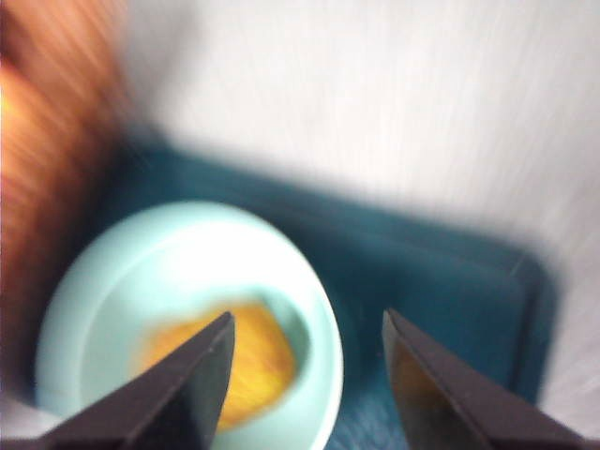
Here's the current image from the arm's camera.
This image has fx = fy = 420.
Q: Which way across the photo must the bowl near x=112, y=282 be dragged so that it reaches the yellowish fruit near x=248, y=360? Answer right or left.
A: right
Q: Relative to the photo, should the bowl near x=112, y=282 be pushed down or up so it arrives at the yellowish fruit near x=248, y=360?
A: down
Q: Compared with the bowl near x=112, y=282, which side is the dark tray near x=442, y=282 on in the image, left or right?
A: right
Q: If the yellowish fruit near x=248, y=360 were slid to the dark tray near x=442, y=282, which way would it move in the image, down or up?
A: up
